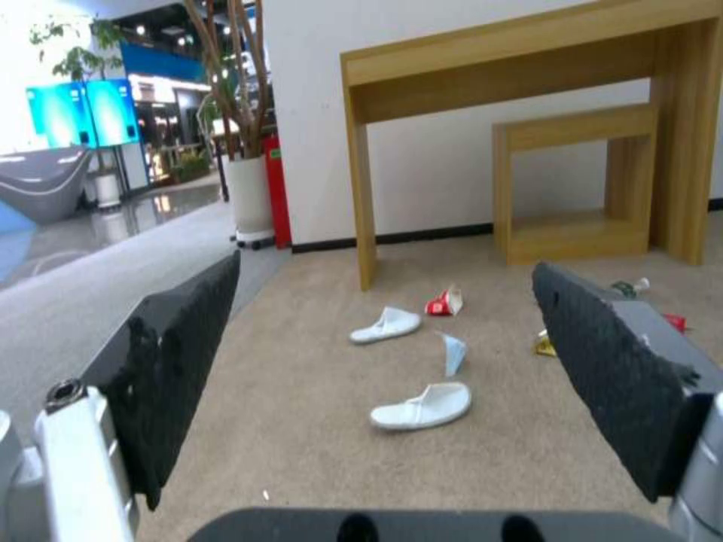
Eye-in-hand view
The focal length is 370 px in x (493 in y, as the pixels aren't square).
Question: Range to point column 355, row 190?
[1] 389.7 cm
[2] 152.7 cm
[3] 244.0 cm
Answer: [2]

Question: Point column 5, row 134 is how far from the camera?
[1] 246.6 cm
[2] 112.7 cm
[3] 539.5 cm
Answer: [3]

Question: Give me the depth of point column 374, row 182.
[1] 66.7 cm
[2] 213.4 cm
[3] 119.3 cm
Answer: [2]

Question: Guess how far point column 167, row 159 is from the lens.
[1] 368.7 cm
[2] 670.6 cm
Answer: [2]

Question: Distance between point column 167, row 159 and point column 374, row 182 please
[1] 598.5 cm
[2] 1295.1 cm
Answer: [1]

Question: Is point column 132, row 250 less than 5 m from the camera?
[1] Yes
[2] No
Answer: [1]

